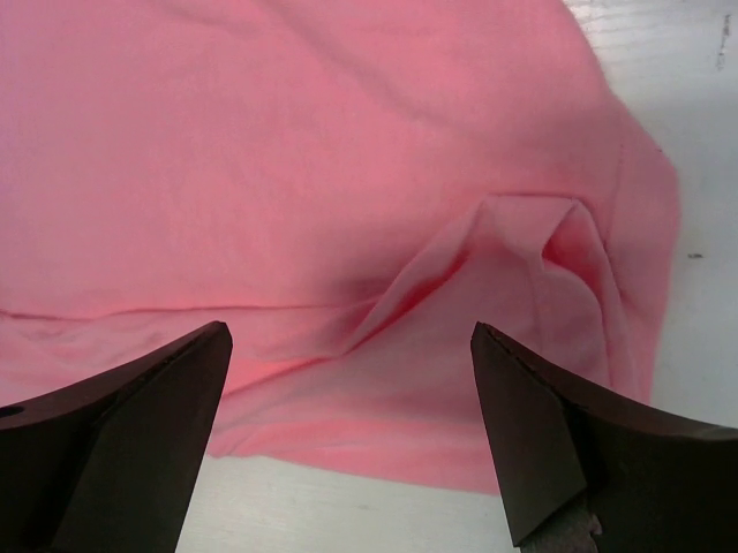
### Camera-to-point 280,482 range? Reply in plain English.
The camera's distance to point 280,482 comes out to 27.2 centimeters.

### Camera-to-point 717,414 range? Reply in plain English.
The camera's distance to point 717,414 comes out to 17.9 centimeters.

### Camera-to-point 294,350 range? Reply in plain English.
The camera's distance to point 294,350 comes out to 22.9 centimeters.

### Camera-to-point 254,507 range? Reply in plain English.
The camera's distance to point 254,507 comes out to 28.9 centimeters.

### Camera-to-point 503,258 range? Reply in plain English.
The camera's distance to point 503,258 comes out to 18.1 centimeters.

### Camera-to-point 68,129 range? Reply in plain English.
The camera's distance to point 68,129 comes out to 22.0 centimeters.

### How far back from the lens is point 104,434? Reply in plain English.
Point 104,434 appears at a camera distance of 8.0 centimeters.

